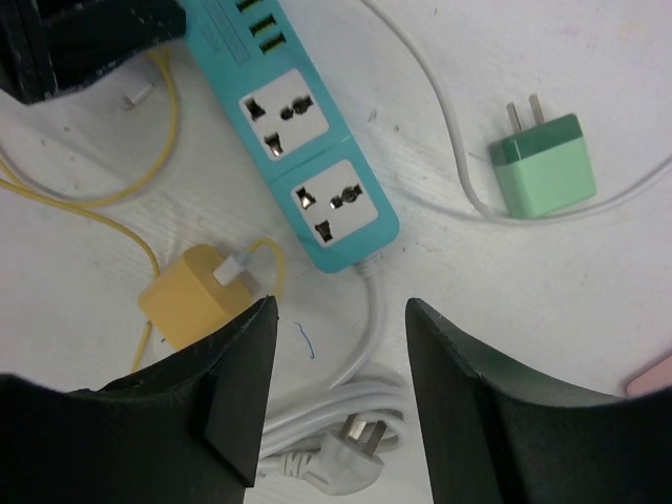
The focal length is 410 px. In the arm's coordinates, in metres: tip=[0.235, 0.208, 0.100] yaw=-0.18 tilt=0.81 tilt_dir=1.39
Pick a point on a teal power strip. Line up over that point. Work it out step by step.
Teal power strip: at (244, 42)
Where the gripper would land: (341, 278)
Offset right in the image: about -0.047 m
Offset up in the image: about 0.118 m
Image right, in the arm's axes = (cos(yaw), sin(yaw)) = (cos(-0.18), sin(-0.18)) = (0.984, -0.179)
Image up, in the arm's axes = (-sin(yaw), cos(yaw)) = (0.179, 0.984)
Move = offset right * image right + offset up * image up = -0.047 * (0.984, -0.179) + 0.118 * (0.179, 0.984) = (-0.025, 0.125) m
Target = tip + move = (0.235, 0.208) + (-0.025, 0.125) = (0.210, 0.333) m
Distance to move = sqrt((-0.025)^2 + 0.125^2) = 0.127 m
Lined up before the move (within 0.02 m)? 0.127 >= 0.02, so no
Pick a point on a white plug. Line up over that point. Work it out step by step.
White plug: at (347, 466)
Where the gripper would land: (341, 278)
Offset right in the image: about 0.003 m
Offset up in the image: about -0.096 m
Image right, in the arm's axes = (cos(yaw), sin(yaw)) = (cos(-0.18), sin(-0.18)) = (0.984, -0.179)
Image up, in the arm's axes = (-sin(yaw), cos(yaw)) = (0.179, 0.984)
Move = offset right * image right + offset up * image up = 0.003 * (0.984, -0.179) + (-0.096) * (0.179, 0.984) = (-0.014, -0.095) m
Target = tip + move = (0.235, 0.208) + (-0.014, -0.095) = (0.221, 0.113) m
Distance to move = sqrt((-0.014)^2 + (-0.095)^2) = 0.096 m
Lined up before the move (within 0.02 m)? 0.096 >= 0.02, so no
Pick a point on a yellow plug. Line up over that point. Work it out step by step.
Yellow plug: at (187, 305)
Where the gripper would land: (341, 278)
Offset right in the image: about -0.078 m
Offset up in the image: about -0.009 m
Image right, in the arm's axes = (cos(yaw), sin(yaw)) = (cos(-0.18), sin(-0.18)) = (0.984, -0.179)
Image up, in the arm's axes = (-sin(yaw), cos(yaw)) = (0.179, 0.984)
Move = offset right * image right + offset up * image up = -0.078 * (0.984, -0.179) + (-0.009) * (0.179, 0.984) = (-0.078, 0.005) m
Target = tip + move = (0.235, 0.208) + (-0.078, 0.005) = (0.157, 0.213) m
Distance to move = sqrt((-0.078)^2 + 0.005^2) = 0.078 m
Lined up before the move (within 0.02 m)? 0.078 >= 0.02, so no
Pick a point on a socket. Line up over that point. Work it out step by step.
Socket: at (284, 112)
Where the gripper would land: (341, 278)
Offset right in the image: about -0.028 m
Offset up in the image: about 0.085 m
Image right, in the arm's axes = (cos(yaw), sin(yaw)) = (cos(-0.18), sin(-0.18)) = (0.984, -0.179)
Image up, in the arm's axes = (-sin(yaw), cos(yaw)) = (0.179, 0.984)
Move = offset right * image right + offset up * image up = -0.028 * (0.984, -0.179) + 0.085 * (0.179, 0.984) = (-0.012, 0.089) m
Target = tip + move = (0.235, 0.208) + (-0.012, 0.089) = (0.223, 0.297) m
Distance to move = sqrt((-0.012)^2 + 0.089^2) = 0.090 m
Lined up before the move (within 0.02 m)? 0.090 >= 0.02, so no
